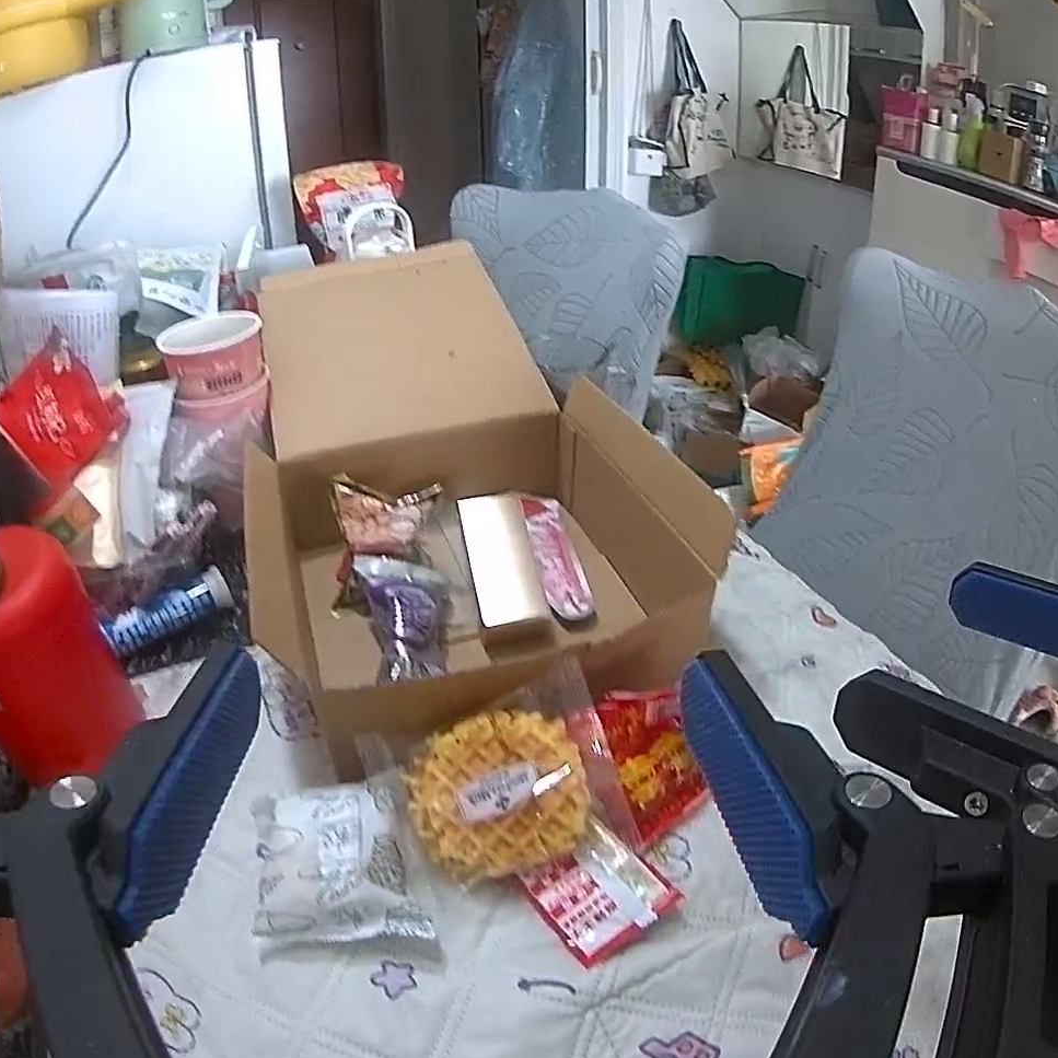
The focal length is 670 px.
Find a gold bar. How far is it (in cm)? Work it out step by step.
Location: (506, 577)
Edges: (472, 578), (540, 565)
Span in pixels = sqrt((540 - 472)**2 + (578 - 565)**2) = 69 px
Physical span ~ 4.6 cm
Depth = focal length * physical span / span in pixels = 670 * 4.6 / 69 = 44.7 cm
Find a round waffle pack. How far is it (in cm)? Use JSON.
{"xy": [500, 795], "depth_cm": 29.2}
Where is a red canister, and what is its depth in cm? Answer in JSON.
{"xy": [30, 653], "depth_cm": 27.6}
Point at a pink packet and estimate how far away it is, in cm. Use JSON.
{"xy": [560, 566], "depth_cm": 48.9}
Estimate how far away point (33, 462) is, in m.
0.386
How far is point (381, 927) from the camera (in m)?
0.259
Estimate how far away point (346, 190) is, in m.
0.913
